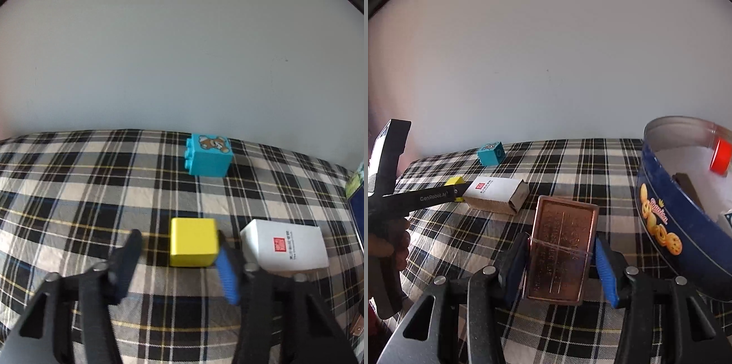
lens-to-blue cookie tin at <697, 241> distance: 0.08 m
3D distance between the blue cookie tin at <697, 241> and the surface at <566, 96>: 0.29 m
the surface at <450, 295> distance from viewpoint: 0.06 m
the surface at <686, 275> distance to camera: 0.09 m
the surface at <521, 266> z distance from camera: 0.09 m
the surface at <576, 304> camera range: 0.09 m
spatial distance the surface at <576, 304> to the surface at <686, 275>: 0.09 m
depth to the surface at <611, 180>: 0.21 m
